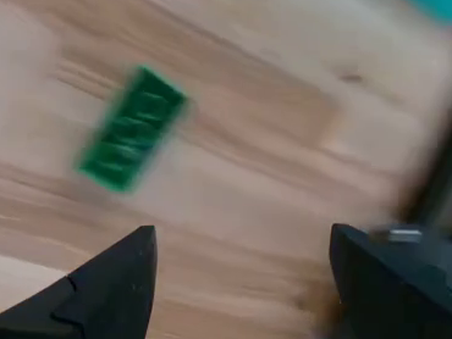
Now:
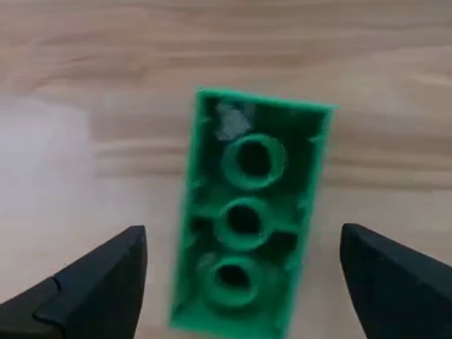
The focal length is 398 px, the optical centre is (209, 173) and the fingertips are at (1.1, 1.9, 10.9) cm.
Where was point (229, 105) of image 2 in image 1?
[148, 76]
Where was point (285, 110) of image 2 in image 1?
[172, 89]
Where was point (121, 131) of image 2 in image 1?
[79, 60]
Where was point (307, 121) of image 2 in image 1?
[179, 98]
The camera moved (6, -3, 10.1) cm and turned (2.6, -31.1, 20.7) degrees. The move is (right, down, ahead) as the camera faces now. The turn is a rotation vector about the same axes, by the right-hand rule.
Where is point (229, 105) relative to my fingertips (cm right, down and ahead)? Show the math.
Same point in image 1: (148, 76)
Lens distortion: small
With the camera's turn undone = (148, 76) rotated by (-2.6, 31.1, -20.7) degrees = (338, 79)
Parallax in x = 338 - 229 = 109 px
Pixels from centre = 338 - 209 = 129 px
Depth = (focal length * move right - pixels from centre * move ahead) / parallax = (398 * 6 - 129 * 10.1) / 109 = (2388 - 1302.9) / 109 = 1085.1 / 109 = 10.0 cm
Right of the camera = (x - centre x) * depth / focal length = (229 - 209) * 10.0 / 398 = 0.5 cm
Down from the camera = (y - centre y) * depth / focal length = (105 - 173) * 10.0 / 398 = -1.7 cm
Offset = (right, down, depth) - fingertips = (0.5, -1.7, 10.0) - (1.1, 1.9, 10.9) = (-0.6, -3.6, -0.9) cm
Would closing now pinch that exact spot? no
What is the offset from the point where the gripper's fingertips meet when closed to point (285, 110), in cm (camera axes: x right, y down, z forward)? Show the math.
Same point in image 1: (172, 89)
Lens distortion: small
With the camera's turn undone = (172, 89) rotated by (-2.6, 31.1, -20.7) degrees = (367, 80)
Parallax in x = 367 - 285 = 82 px
Pixels from centre = 367 - 209 = 158 px
Depth = (focal length * move right - pixels from centre * move ahead) / parallax = (398 * 6 - 158 * 10.1) / 82 = (2388 - 1595.8) / 82 = 792.2 / 82 = 9.7 cm
Right of the camera = (x - centre x) * depth / focal length = (285 - 209) * 9.7 / 398 = 1.9 cm
Down from the camera = (y - centre y) * depth / focal length = (110 - 173) * 9.7 / 398 = -1.5 cm
Offset = (right, down, depth) - fingertips = (1.9, -1.5, 9.7) - (1.1, 1.9, 10.9) = (0.8, -3.4, -1.2) cm
Would closing now pinch that exact spot? no
